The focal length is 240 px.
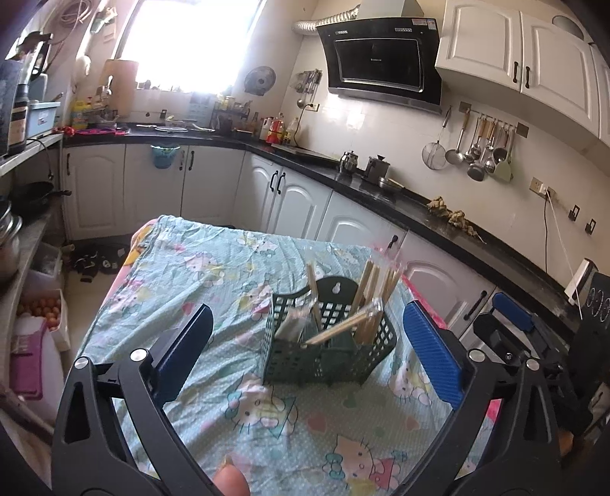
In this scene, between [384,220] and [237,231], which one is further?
[384,220]

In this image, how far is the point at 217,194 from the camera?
1.550 metres

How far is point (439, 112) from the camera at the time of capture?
1.034m

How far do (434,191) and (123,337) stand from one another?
1454 mm

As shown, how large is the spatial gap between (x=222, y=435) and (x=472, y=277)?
0.794 m

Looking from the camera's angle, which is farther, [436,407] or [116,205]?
[116,205]

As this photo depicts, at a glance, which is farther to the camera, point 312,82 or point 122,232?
point 312,82

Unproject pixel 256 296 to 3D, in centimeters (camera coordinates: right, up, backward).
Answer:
(-9.8, -10.9, -46.8)

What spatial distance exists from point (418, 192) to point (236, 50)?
1.908 m

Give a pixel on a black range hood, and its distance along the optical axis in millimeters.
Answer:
(378, 73), 1153 millimeters

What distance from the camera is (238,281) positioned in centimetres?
49.2

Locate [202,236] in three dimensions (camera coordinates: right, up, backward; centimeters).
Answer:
(-28.0, 1.8, -60.3)

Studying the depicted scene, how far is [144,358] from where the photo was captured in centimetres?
6.0

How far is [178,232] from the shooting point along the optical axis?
56.9cm

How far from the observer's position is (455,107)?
987mm

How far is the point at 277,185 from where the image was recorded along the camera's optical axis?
130.9 cm

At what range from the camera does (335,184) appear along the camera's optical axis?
1.002 meters

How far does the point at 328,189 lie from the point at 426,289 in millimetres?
603
